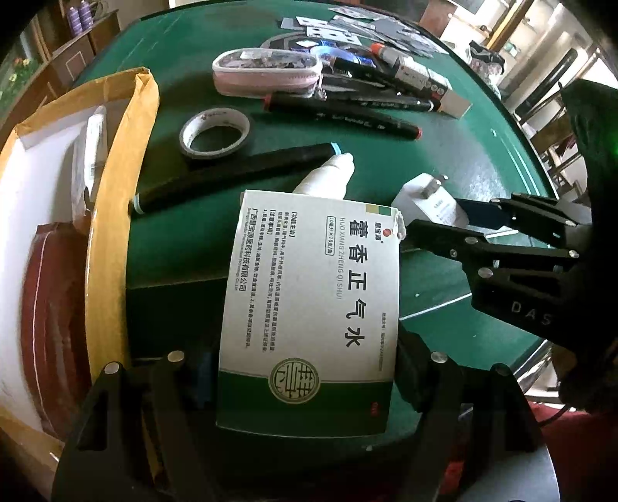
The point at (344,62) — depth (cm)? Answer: Approx. 20.5 cm.
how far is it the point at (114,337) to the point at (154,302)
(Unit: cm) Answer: Approx. 3.5 cm.
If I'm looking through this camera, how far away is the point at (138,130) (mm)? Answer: Approx. 123 mm.
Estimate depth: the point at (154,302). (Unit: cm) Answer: Approx. 12.0 cm.
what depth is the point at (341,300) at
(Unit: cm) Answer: Approx. 8.8 cm.
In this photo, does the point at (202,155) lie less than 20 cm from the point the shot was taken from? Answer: Yes.
